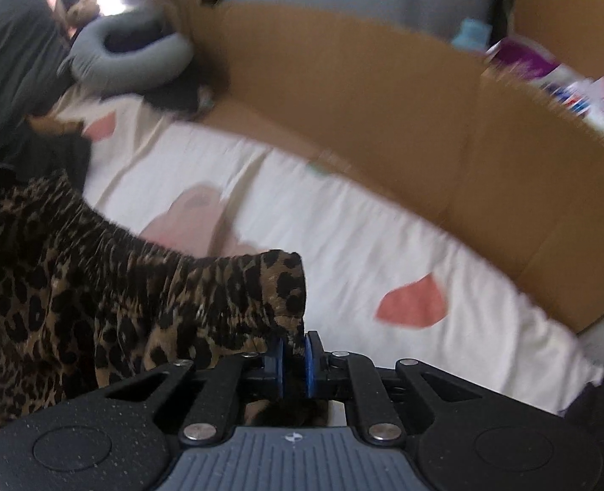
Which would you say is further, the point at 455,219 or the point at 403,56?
the point at 455,219

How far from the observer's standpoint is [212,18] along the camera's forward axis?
0.49 metres

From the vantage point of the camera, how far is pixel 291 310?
0.456 ft

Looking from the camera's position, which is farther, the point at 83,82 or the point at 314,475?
the point at 83,82

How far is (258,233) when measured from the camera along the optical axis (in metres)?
0.35

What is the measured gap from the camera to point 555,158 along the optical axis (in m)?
0.20

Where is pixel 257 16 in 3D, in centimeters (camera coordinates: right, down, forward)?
(-7.2, -38.6, 42.0)

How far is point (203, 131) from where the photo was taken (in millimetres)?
488

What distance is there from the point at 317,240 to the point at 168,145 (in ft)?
1.01

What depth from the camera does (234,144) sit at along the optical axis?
18.10 inches

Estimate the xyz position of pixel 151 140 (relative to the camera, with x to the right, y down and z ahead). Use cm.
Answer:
(-25.6, -18.3, 47.3)

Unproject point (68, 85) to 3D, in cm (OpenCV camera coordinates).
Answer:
(-52.7, -37.6, 49.6)

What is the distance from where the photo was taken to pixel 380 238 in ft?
1.15

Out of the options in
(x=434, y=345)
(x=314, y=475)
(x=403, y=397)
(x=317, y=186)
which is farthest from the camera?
(x=317, y=186)

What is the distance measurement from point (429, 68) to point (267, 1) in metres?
0.32

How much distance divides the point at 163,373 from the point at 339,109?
41.7cm

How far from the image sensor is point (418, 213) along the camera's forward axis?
39.3 centimetres

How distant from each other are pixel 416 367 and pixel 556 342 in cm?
29.6

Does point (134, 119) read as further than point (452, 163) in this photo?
Yes

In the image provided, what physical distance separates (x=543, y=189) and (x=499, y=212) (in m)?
0.07

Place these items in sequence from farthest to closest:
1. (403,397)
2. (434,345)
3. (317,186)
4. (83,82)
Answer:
(83,82)
(317,186)
(434,345)
(403,397)

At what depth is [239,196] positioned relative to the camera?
0.39 meters

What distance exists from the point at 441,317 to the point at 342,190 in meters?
0.20
